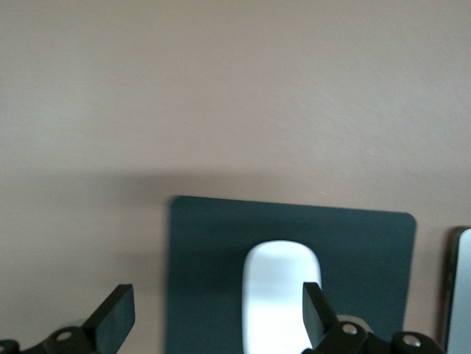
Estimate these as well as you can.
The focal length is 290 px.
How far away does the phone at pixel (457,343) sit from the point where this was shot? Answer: About 236 mm
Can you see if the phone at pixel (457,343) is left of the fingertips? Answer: Nope
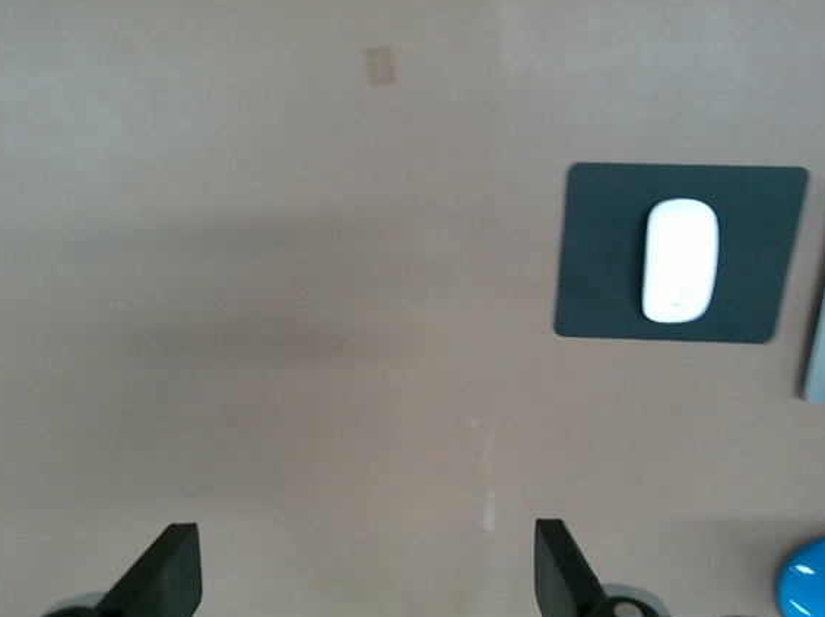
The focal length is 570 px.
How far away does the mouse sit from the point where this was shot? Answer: About 486 mm
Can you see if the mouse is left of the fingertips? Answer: Nope
